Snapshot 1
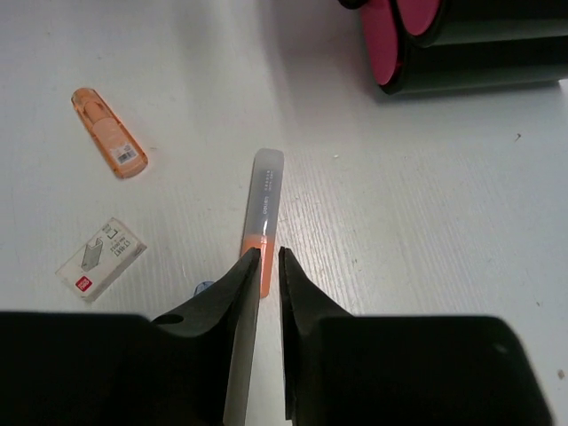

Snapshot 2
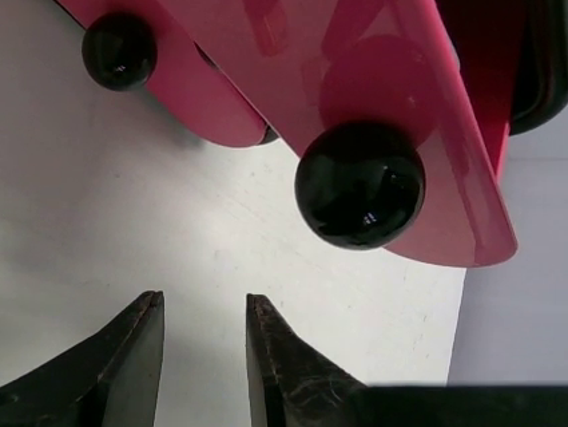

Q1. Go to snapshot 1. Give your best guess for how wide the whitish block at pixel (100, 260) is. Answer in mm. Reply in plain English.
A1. 34 mm or so.

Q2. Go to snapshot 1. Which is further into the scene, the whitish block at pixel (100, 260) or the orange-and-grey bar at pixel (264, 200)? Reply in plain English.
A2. The farther one is the orange-and-grey bar.

